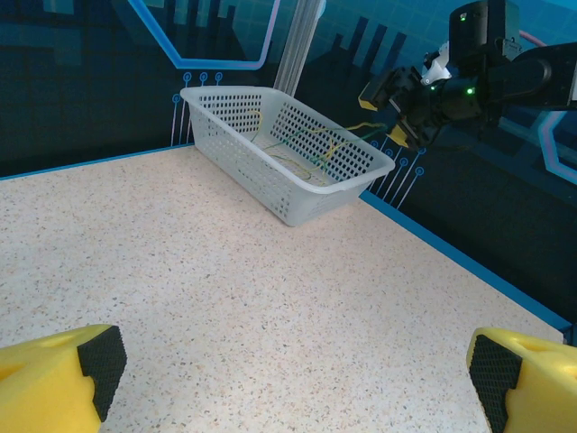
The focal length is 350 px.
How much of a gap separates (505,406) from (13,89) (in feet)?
1.88

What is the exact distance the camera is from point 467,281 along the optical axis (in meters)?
0.60

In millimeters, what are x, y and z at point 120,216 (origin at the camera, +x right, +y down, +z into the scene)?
(-228, 0, 475)

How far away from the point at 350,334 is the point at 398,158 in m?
0.41

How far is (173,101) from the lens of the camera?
0.63 metres

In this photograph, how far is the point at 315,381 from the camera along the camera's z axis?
367 mm

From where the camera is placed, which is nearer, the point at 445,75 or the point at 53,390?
the point at 53,390

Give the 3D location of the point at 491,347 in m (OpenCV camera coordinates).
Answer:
(0.049, 0.031, 0.083)

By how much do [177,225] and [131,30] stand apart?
0.961 feet

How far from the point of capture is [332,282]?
495 millimetres

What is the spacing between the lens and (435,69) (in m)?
0.49

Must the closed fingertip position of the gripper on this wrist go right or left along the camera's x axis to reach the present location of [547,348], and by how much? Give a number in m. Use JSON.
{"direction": "right", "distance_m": 0.055}

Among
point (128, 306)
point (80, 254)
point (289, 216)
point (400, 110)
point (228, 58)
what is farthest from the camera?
point (228, 58)

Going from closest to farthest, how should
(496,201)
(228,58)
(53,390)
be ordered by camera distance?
(53,390), (496,201), (228,58)

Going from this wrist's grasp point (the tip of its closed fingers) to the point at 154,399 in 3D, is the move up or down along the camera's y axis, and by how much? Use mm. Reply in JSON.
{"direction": "down", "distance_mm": 128}

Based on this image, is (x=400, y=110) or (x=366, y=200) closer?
(x=400, y=110)

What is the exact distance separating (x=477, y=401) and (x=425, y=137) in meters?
0.34

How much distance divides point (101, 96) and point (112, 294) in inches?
12.58

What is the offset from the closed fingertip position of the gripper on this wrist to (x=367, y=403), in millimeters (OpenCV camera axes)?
(81, 161, 270)

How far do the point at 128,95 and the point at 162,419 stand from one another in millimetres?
477

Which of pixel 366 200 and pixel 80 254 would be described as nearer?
pixel 80 254

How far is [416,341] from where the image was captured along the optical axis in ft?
1.49

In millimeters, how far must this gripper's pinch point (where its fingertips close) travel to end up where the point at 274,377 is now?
295

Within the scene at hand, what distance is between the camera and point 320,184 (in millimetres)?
706

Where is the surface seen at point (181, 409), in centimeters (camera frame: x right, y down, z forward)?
(-9.4, 17.1, 30.8)

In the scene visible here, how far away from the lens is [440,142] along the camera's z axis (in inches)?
25.82

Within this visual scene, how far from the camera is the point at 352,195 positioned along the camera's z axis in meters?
0.64
